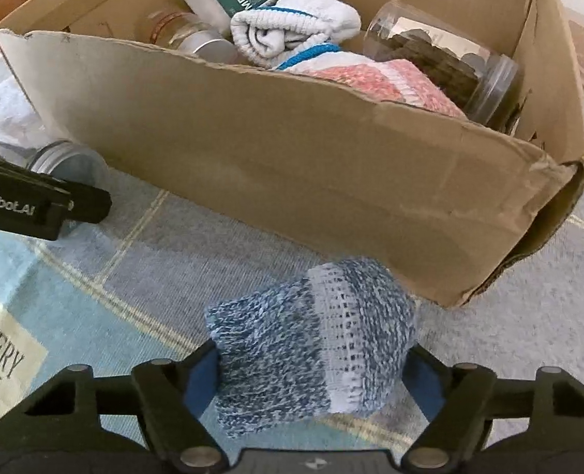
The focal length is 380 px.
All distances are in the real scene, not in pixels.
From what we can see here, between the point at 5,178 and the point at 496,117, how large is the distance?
10.37 inches

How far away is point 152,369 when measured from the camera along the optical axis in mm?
89

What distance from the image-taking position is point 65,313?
17.6 cm

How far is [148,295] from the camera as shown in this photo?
0.589 feet

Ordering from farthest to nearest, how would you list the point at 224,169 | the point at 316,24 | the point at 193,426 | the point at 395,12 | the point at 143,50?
1. the point at 316,24
2. the point at 395,12
3. the point at 224,169
4. the point at 143,50
5. the point at 193,426

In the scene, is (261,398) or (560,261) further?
(560,261)

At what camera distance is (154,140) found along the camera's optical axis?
0.523ft

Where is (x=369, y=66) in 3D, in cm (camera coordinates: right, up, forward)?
(3.6, 8.3, 17.0)

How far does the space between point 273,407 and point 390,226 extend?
72 millimetres

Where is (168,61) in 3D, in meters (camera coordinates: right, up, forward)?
(-0.039, 0.055, 0.108)

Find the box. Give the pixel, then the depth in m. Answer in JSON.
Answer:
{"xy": [328, 159], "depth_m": 0.115}

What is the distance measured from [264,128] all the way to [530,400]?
0.106 meters

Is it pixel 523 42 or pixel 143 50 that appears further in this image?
pixel 523 42

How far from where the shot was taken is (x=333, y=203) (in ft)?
0.442

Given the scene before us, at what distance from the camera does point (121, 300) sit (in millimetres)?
179

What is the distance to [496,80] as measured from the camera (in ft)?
0.607

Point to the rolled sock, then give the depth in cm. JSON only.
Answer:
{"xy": [312, 341], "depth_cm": 11.2}

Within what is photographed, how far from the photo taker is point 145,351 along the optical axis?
0.541ft

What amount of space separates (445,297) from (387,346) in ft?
0.205
